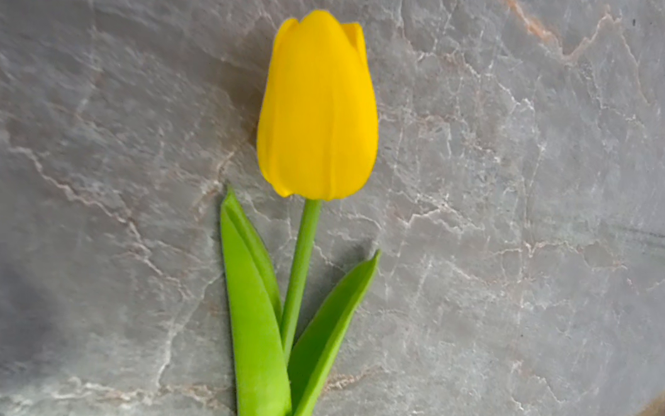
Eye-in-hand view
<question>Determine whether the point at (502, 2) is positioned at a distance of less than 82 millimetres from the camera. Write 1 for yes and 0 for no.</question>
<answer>0</answer>
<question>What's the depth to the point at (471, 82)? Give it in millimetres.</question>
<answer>187 millimetres or so.</answer>
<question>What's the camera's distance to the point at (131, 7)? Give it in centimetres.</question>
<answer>Maybe 9.9 centimetres.</answer>
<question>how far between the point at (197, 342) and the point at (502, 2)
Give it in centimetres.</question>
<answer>That's roughly 17.5 centimetres.</answer>
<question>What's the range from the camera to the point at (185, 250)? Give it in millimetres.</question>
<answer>The camera is 118 millimetres from the point at (185, 250).</answer>
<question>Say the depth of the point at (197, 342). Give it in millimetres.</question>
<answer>Roughly 125 millimetres from the viewpoint.</answer>
